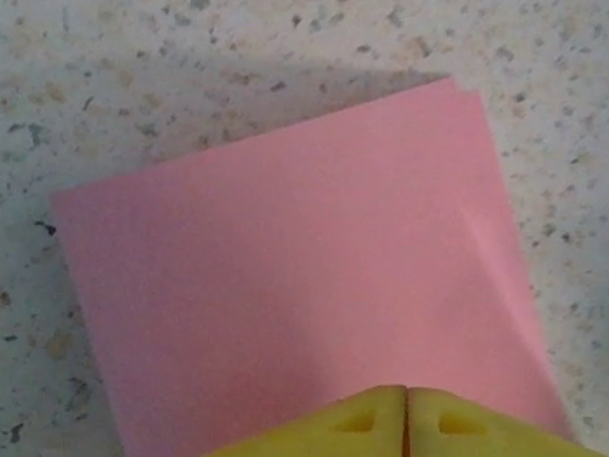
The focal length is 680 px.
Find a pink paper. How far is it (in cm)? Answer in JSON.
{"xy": [269, 276], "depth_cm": 12.7}
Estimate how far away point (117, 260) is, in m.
0.115
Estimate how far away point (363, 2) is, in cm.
14.1
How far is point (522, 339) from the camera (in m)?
0.155
